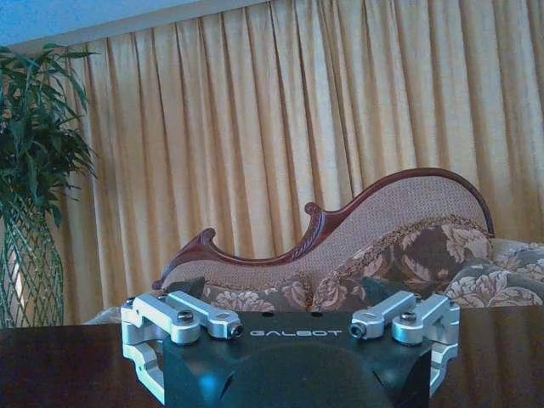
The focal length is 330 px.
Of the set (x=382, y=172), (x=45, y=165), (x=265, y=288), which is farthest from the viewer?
(x=382, y=172)

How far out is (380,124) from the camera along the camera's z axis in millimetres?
2153

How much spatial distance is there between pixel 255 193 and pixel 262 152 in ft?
0.913

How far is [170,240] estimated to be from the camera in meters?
2.405

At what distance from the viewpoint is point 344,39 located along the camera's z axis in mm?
2153

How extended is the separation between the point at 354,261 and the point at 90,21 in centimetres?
219.8

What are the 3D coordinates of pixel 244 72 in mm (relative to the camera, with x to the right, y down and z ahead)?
(-164, -911, 2262)

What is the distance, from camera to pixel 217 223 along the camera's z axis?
2296 mm

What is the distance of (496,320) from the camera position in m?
0.416

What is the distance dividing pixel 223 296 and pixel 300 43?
5.494 feet

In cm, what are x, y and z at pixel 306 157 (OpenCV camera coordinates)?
(24.6, -31.5, 215.9)

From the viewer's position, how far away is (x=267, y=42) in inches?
88.01

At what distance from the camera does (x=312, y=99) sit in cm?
215.3

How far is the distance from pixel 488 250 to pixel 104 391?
1359 mm

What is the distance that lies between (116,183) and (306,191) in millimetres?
1405

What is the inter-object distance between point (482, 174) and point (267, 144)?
1351 millimetres

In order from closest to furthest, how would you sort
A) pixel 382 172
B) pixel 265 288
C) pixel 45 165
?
pixel 265 288 → pixel 45 165 → pixel 382 172

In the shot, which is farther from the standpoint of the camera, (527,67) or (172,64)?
(172,64)

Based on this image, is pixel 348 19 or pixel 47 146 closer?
pixel 47 146

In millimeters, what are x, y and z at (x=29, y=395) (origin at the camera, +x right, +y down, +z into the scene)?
(-251, 199, 347)

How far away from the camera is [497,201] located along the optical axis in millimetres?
2004

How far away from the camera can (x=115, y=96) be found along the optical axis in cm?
244.0

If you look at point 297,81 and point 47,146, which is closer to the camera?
point 47,146
